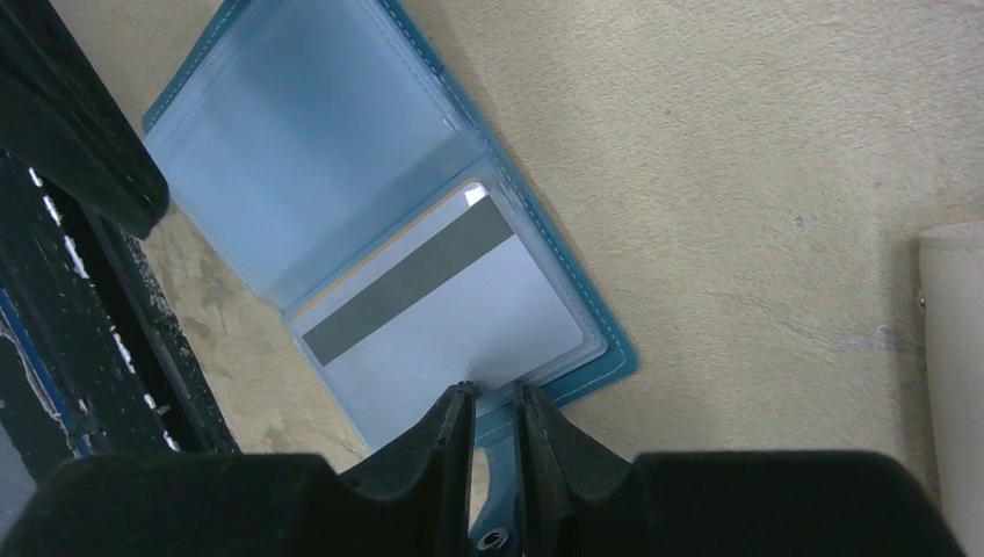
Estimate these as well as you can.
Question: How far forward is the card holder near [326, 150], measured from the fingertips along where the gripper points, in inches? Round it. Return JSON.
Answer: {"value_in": 2}

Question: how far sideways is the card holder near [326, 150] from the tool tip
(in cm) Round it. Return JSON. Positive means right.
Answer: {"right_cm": -5}

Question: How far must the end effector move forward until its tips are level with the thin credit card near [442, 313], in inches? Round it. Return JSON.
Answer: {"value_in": 1}

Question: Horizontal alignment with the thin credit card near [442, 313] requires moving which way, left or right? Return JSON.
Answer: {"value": "left"}

